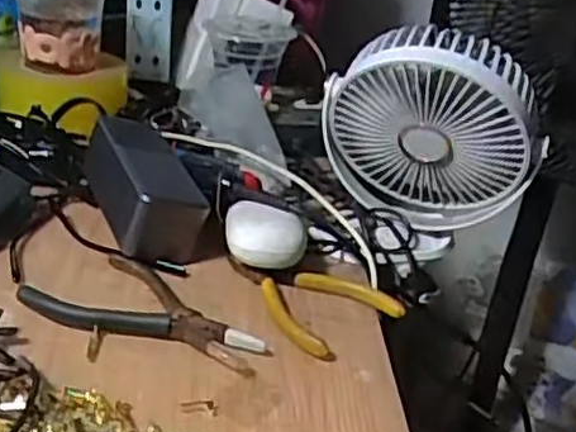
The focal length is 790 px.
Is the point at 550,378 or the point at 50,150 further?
the point at 550,378

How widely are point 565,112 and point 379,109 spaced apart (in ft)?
1.418

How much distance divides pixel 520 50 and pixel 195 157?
0.594m

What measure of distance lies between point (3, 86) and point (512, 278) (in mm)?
771

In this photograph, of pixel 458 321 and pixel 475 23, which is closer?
pixel 475 23

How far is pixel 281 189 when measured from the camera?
650mm

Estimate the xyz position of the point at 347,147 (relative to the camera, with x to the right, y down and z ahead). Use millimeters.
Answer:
(46, -53, 617)

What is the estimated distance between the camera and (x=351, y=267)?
57.4 centimetres

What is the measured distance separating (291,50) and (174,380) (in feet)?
1.473

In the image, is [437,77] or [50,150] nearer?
[437,77]

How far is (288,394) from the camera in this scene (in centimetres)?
44.0

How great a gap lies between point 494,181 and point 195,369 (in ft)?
0.894

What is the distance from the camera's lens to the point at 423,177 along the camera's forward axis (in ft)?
2.074

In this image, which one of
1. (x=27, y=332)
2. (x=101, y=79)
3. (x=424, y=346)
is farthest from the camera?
(x=424, y=346)

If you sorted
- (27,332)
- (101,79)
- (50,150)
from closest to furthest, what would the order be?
(27,332) → (50,150) → (101,79)

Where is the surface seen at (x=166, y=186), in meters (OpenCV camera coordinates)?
(-0.083, -0.020, 0.533)

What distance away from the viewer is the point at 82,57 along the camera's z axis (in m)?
0.751

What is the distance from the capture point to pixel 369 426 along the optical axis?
425mm

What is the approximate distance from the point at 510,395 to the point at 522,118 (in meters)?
0.950

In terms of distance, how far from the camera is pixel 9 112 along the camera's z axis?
697 millimetres

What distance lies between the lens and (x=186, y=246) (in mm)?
545

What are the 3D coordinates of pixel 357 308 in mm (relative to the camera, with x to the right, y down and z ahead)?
(46, 61, 527)

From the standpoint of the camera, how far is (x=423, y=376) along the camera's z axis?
5.201ft
